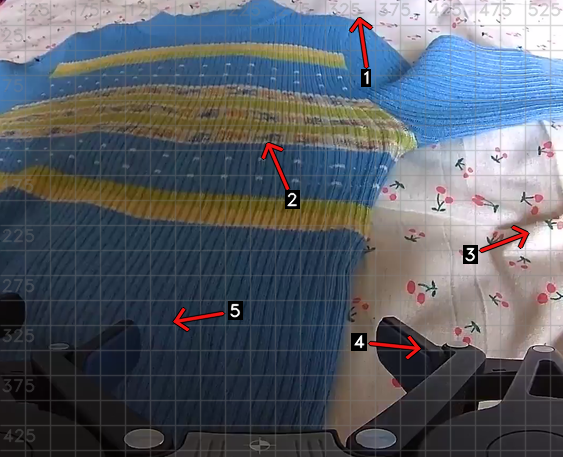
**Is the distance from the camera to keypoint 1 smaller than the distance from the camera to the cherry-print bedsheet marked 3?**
no

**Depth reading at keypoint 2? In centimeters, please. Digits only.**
24.1

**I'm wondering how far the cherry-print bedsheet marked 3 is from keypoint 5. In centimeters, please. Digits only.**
19.5

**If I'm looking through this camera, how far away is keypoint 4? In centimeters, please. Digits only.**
9.8

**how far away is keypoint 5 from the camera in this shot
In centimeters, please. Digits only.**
17.7

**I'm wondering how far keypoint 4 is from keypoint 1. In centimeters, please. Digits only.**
36.3

